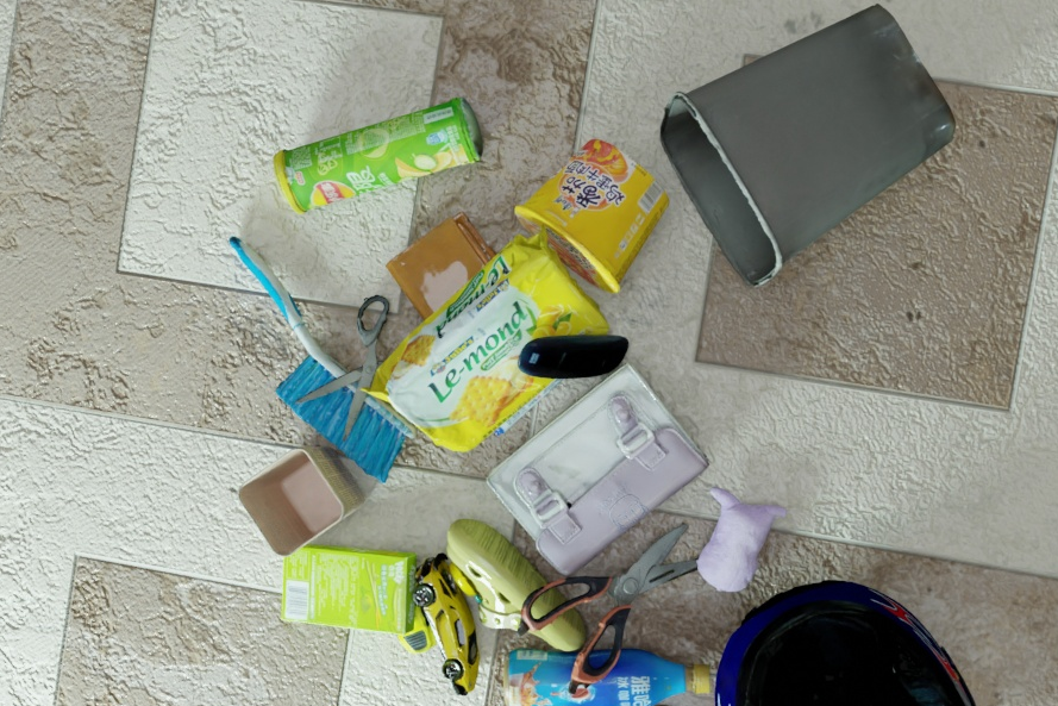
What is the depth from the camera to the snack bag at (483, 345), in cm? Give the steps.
Opposite edges: (408, 424), (572, 276)
Actual size across the view ~ 23.1 cm
Size in pixels = sqrt((572 - 408)**2 + (424 - 276)**2) = 221 px
Focal length ~ 1090 px
Depth = focal length * actual size / size in pixels = 1090 * 23.1 / 221 = 113.9 cm
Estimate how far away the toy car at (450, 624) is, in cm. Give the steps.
Opposite edges: (425, 561), (475, 685)
Actual size across the view ~ 14.5 cm
Size in pixels = sqrt((475 - 425)**2 + (685 - 561)**2) = 134 px
Depth = focal length * actual size / size in pixels = 1090 * 14.5 / 134 = 117.9 cm
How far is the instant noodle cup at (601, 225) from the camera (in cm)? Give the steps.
Opposite edges: (518, 204), (619, 292)
Actual size across the view ~ 13.9 cm
Size in pixels = sqrt((619 - 518)**2 + (292 - 204)**2) = 134 px
Depth = focal length * actual size / size in pixels = 1090 * 13.9 / 134 = 113.1 cm
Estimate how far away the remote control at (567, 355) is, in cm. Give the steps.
Opposite edges: (518, 359), (626, 355)
Actual size across the view ~ 11.3 cm
Size in pixels = sqrt((626 - 518)**2 + (359 - 355)**2) = 108 px
Depth = focal length * actual size / size in pixels = 1090 * 11.3 / 108 = 114.0 cm
